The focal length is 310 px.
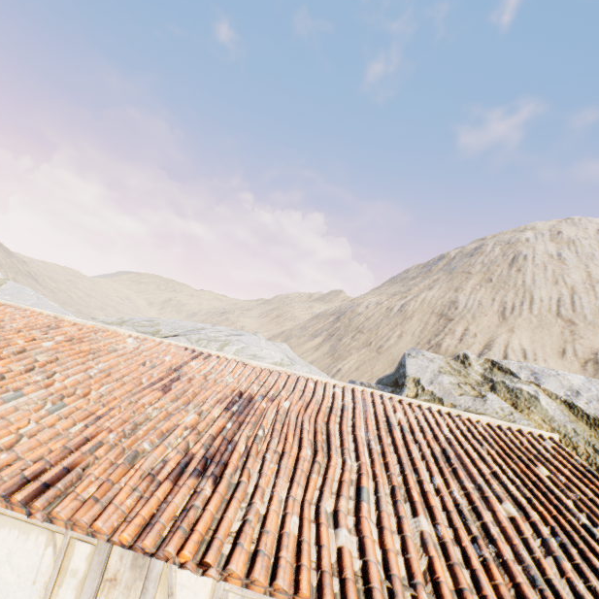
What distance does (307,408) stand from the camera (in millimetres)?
5084

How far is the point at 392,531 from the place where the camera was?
3.08m

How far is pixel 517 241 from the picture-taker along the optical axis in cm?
6044

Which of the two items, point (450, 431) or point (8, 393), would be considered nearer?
point (8, 393)

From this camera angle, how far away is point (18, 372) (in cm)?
444

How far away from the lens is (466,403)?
12213 millimetres

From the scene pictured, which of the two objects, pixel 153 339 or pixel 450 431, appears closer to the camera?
pixel 450 431

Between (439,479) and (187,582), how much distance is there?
3.06 m

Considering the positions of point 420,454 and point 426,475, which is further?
point 420,454

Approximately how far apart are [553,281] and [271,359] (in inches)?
1846

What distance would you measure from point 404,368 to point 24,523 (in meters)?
15.2

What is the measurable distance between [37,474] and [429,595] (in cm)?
355

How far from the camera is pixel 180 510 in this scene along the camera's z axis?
2813 mm

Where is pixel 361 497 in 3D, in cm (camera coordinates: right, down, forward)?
(66, 213, 334)

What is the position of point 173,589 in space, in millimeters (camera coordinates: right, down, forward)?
(-1265, 2915, 3111)

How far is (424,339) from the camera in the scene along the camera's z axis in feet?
135

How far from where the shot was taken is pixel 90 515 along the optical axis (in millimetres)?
2538

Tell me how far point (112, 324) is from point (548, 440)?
19.0m

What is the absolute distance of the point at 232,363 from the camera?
638cm

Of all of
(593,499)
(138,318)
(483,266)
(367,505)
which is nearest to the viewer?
(367,505)

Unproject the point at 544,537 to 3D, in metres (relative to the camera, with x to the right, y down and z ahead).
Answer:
(2.59, 2.52, 3.32)

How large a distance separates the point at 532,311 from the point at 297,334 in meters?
39.2

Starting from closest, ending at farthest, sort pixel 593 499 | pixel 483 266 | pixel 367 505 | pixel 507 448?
pixel 367 505 → pixel 593 499 → pixel 507 448 → pixel 483 266
